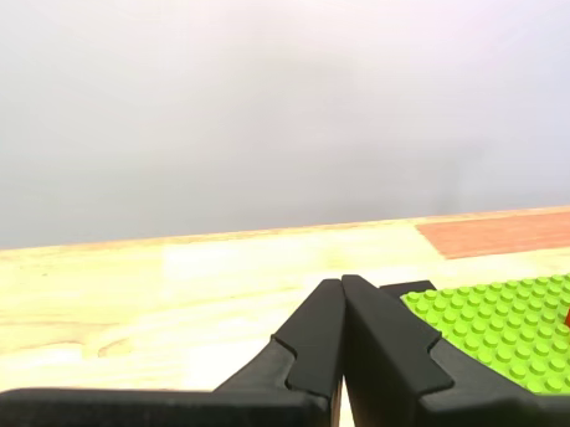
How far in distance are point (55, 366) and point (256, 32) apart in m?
0.743

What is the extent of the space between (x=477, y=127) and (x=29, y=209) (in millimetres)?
973

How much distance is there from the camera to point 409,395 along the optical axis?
6.1 centimetres

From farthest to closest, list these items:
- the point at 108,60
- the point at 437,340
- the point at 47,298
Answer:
the point at 108,60
the point at 47,298
the point at 437,340

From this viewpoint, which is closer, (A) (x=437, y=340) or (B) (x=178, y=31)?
(A) (x=437, y=340)

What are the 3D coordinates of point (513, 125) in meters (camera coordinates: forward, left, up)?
(1.127, -0.535, 0.205)

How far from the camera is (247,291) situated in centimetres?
41.4

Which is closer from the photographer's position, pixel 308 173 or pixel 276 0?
pixel 276 0

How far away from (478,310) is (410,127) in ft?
2.438

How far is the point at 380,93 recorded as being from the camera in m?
1.024

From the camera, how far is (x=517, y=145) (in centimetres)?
115.2

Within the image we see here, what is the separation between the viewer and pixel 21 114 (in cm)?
88.6

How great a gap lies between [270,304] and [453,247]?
0.211 metres

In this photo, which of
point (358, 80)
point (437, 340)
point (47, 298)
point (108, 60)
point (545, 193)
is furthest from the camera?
point (545, 193)

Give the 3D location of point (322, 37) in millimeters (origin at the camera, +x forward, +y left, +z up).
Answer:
(946, -73, 342)

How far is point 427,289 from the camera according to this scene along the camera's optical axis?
416 millimetres

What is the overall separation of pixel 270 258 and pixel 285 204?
0.629 meters

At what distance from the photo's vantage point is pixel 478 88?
1.067 meters

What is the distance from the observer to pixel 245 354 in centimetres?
34.3

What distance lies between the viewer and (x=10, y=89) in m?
0.865

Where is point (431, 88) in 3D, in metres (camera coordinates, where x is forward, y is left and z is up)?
(1.043, -0.316, 0.269)

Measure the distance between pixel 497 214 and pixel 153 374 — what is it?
43.1cm

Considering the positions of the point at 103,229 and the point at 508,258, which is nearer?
the point at 508,258
